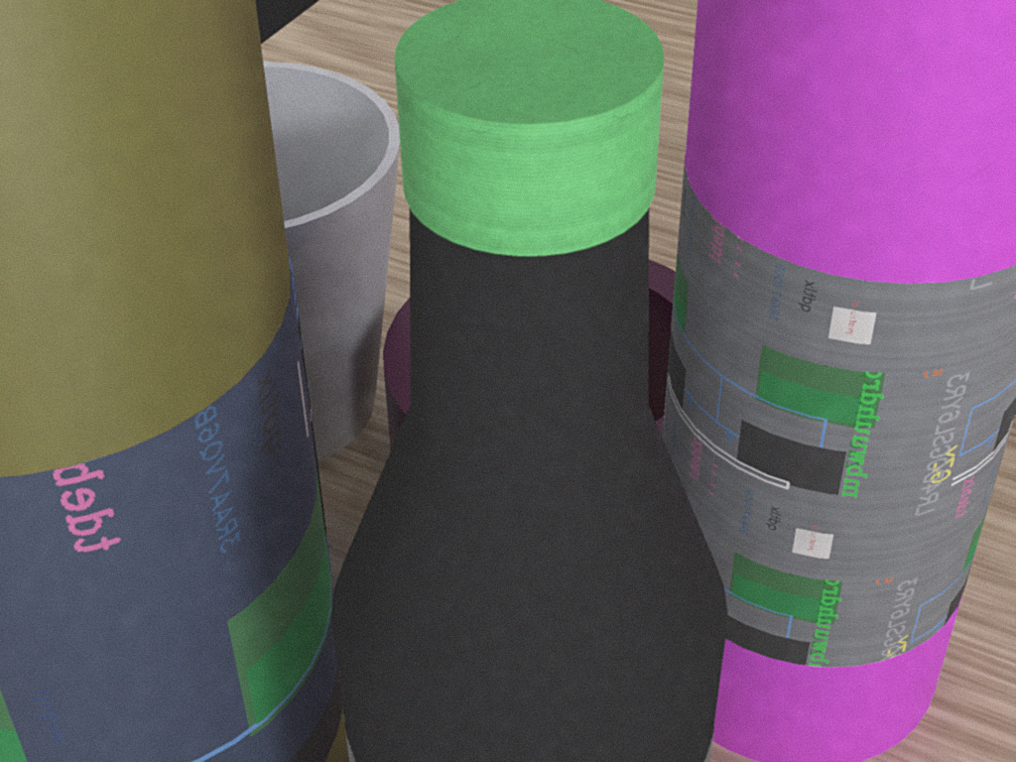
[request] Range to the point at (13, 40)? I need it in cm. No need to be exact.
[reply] 19
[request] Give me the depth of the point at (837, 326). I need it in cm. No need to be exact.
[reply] 28
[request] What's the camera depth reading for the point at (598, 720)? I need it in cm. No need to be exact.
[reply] 21
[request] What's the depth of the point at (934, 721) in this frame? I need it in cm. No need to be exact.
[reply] 38
